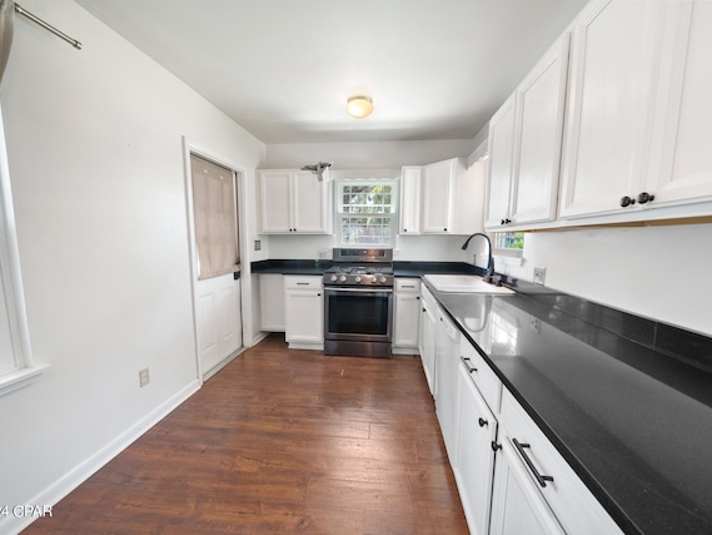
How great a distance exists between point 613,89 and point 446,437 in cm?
178

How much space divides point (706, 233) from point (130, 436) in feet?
9.66

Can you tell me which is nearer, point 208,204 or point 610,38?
point 610,38

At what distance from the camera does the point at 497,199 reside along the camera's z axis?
1.72 metres

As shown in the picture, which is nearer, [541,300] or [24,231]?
[24,231]

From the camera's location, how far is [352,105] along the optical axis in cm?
220

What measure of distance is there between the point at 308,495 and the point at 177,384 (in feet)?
4.57

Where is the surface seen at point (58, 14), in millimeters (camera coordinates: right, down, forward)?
(-1433, -1222, 1357)

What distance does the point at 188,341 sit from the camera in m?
2.27

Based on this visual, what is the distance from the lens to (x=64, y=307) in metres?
1.41

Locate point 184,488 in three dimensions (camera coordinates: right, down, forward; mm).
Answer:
(-890, 1151, 1449)

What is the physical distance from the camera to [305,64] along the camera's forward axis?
1.85 metres

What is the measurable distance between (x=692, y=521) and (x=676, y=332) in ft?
2.66

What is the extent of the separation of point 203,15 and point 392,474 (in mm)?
2701

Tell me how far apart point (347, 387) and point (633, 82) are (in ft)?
7.92

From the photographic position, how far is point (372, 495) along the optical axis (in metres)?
1.38

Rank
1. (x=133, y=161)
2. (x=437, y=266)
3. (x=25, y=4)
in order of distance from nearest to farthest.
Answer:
(x=25, y=4) < (x=133, y=161) < (x=437, y=266)

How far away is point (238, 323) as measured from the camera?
122 inches

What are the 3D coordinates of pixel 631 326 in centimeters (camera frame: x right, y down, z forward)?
(111, 23, 105)

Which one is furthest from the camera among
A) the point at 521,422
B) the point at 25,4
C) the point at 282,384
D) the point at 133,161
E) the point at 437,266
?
the point at 437,266

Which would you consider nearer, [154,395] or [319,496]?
[319,496]

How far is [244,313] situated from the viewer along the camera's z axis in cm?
315

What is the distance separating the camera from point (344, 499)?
137 cm
